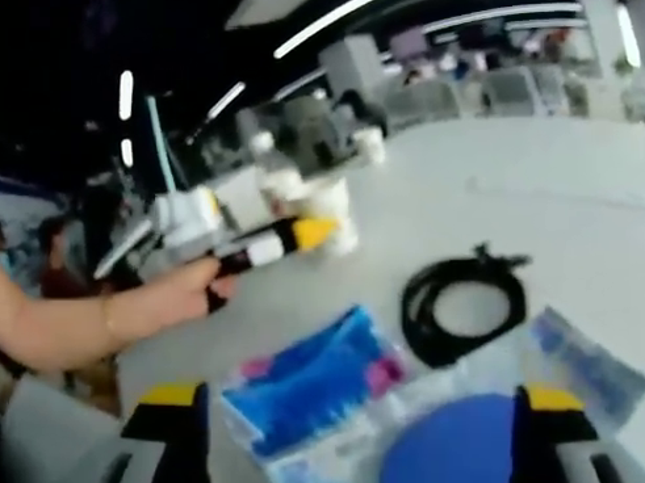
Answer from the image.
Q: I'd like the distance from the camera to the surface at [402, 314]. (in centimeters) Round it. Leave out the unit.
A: 21
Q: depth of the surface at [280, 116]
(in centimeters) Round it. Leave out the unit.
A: 486
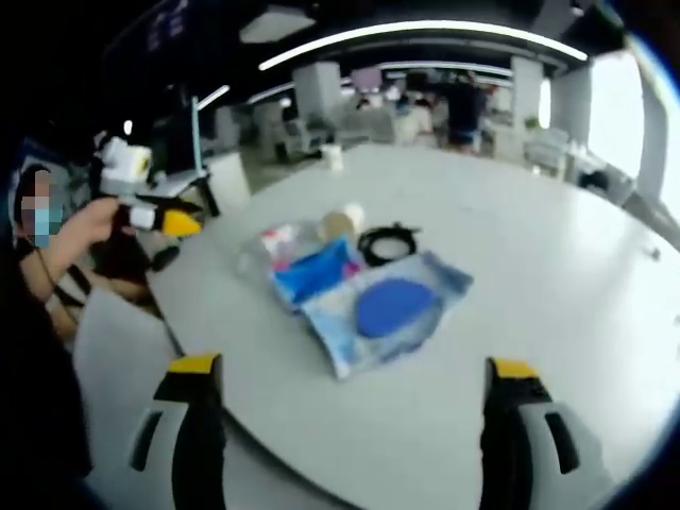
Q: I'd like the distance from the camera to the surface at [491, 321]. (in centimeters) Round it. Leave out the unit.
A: 25
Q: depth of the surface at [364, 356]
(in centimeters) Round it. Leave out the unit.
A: 23
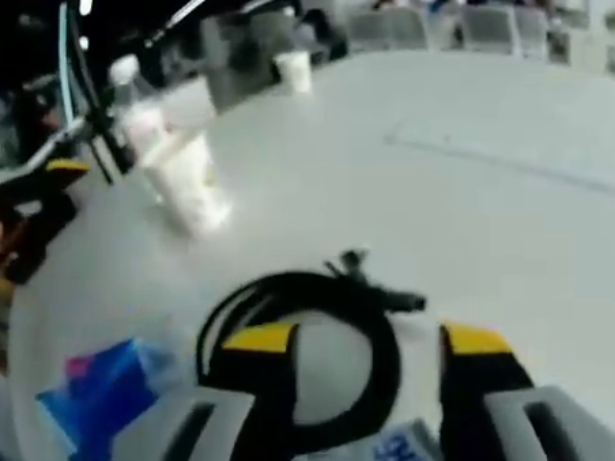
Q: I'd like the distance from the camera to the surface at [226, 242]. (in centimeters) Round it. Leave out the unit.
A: 24
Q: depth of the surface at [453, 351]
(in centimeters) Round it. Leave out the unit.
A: 8
